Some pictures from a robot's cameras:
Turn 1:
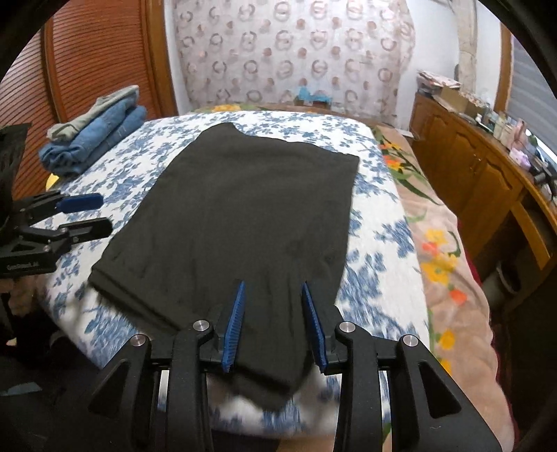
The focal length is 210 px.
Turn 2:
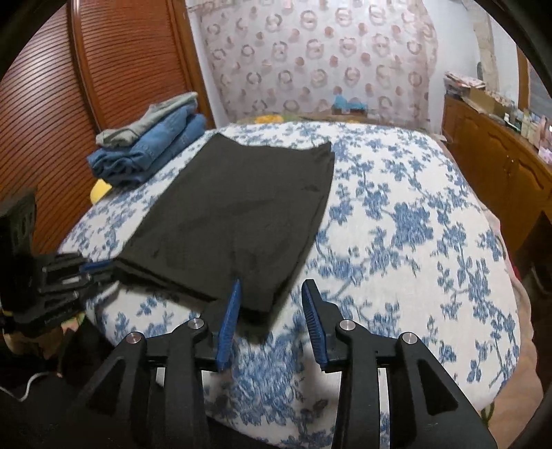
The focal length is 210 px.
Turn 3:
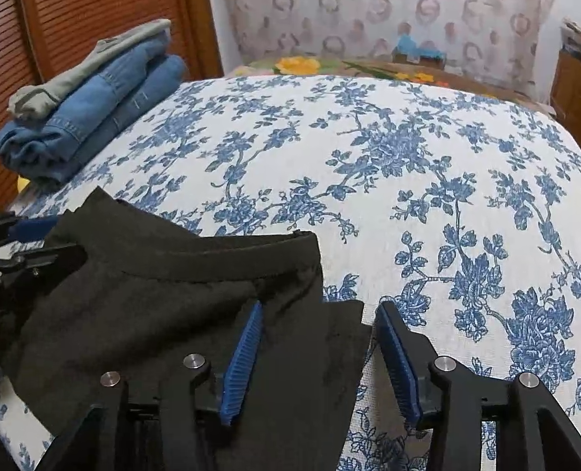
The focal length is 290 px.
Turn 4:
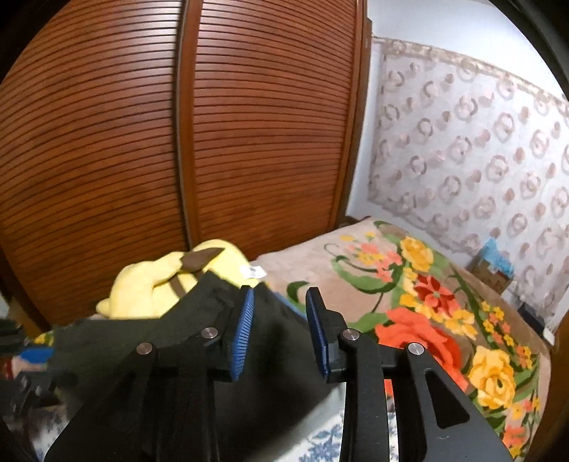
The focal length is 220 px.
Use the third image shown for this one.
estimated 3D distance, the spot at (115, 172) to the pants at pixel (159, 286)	178 mm
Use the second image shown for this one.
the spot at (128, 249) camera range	178 mm
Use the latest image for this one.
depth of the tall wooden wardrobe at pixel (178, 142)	491 mm
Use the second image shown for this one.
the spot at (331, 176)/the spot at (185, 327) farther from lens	The spot at (331, 176)
